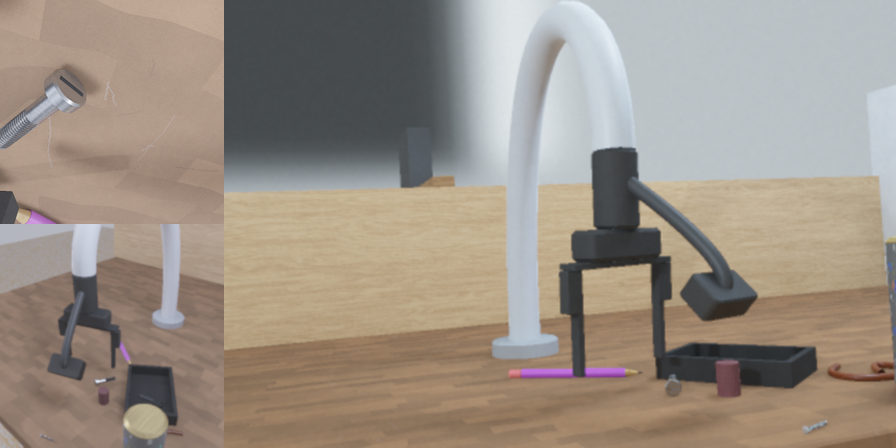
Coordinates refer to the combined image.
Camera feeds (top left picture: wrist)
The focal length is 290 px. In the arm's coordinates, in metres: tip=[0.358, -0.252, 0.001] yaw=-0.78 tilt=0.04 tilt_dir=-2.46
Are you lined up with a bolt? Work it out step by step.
Bolt: at (60, 95)
Where the gripper would land: (144, 142)
Gap right in the picture ≈ -0.029 m
Gap up in the picture ≈ 0.040 m
Picture right, in the arm's axes = (cos(yaw), sin(yaw)) = (cos(-0.78), sin(-0.78)) = (0.711, -0.703)
Picture up, in the arm's axes = (-sin(yaw), cos(yaw)) = (0.703, 0.711)
Move = gap right × picture right + gap up × picture up = -0.029 × (0.711, -0.703) + 0.040 × (0.703, 0.711) = (0.008, 0.049) m
Goal = tip + move = (0.358, -0.252) + (0.008, 0.049) = (0.366, -0.203) m
Distance to move = √(0.008² + 0.049²) = 0.050 m
Lined up (within 0.02 m)? 0.050 ≥ 0.02, so no
